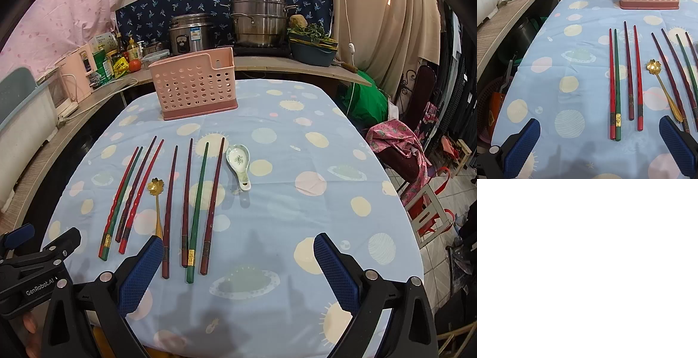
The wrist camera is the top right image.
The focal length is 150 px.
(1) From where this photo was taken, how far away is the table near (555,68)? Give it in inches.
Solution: 10.9 in.
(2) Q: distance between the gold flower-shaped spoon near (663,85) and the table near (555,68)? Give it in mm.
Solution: 199 mm.
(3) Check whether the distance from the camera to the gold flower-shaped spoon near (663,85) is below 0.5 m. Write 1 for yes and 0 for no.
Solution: 1
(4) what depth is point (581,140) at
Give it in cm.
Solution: 20.0 cm.
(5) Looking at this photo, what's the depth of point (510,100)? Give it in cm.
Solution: 25.9 cm.
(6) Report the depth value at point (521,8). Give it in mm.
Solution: 330 mm.
